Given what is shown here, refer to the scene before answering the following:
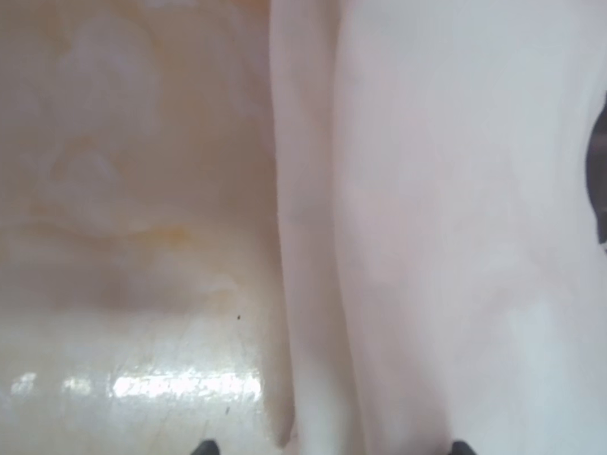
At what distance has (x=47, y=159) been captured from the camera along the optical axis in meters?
0.11

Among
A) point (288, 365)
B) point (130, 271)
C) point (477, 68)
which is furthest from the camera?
point (288, 365)

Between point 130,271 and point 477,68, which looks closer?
point 477,68

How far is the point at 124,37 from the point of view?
110 mm

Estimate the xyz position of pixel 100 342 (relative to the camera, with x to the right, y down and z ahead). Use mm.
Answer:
(-63, 34, 123)

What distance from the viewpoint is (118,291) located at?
12.2 cm

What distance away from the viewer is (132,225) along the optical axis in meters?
0.12

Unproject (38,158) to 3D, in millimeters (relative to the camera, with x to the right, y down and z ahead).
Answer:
(-71, -17, 110)

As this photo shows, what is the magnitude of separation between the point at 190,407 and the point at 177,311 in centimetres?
3.5

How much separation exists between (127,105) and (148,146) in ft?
0.04

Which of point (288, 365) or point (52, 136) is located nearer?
point (52, 136)

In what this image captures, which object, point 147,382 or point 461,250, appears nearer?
point 461,250

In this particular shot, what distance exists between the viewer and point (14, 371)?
0.12 meters

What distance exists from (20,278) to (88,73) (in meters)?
0.06

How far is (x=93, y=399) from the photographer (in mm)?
126

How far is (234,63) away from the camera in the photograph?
4.64 inches

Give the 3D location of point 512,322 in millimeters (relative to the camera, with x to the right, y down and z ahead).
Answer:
(65, 27, 111)

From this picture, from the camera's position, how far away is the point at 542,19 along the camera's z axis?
4.04 inches

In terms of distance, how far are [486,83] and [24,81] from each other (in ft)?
0.40

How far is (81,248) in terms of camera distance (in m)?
0.12

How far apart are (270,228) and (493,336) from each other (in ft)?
0.25

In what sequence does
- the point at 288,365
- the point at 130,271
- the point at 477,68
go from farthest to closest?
the point at 288,365 > the point at 130,271 > the point at 477,68
